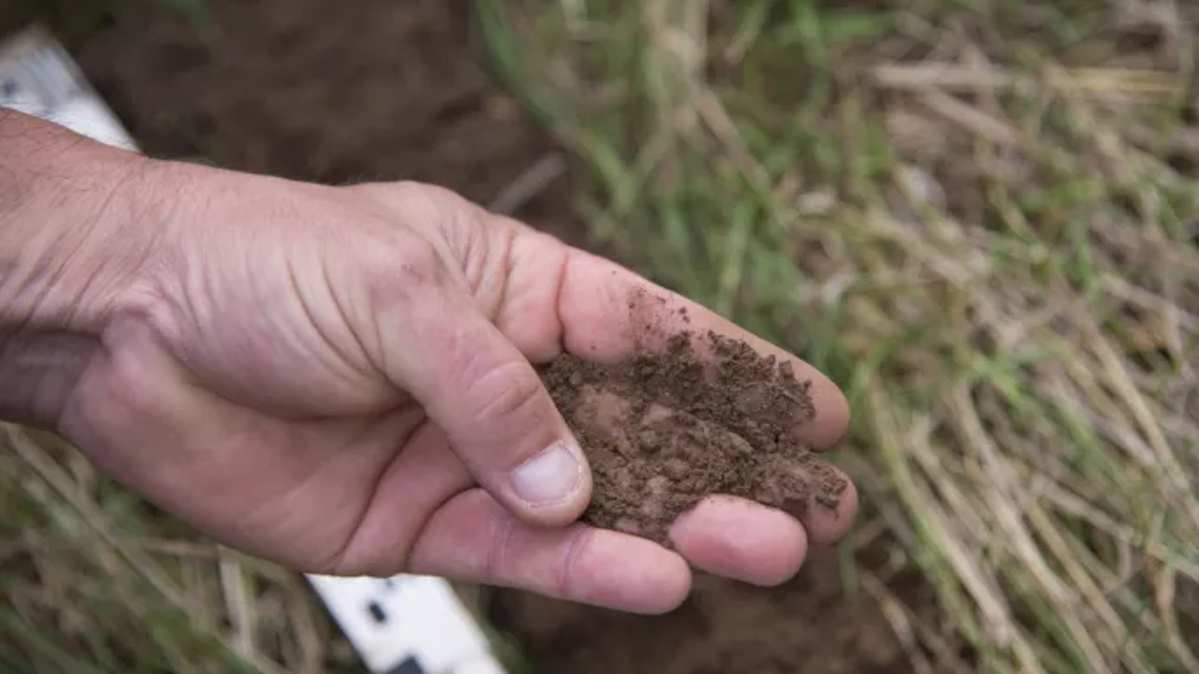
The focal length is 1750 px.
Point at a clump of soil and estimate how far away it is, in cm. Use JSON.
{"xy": [688, 429], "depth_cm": 37.5}
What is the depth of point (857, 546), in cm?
43.5
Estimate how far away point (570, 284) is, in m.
0.39
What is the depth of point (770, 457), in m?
0.37
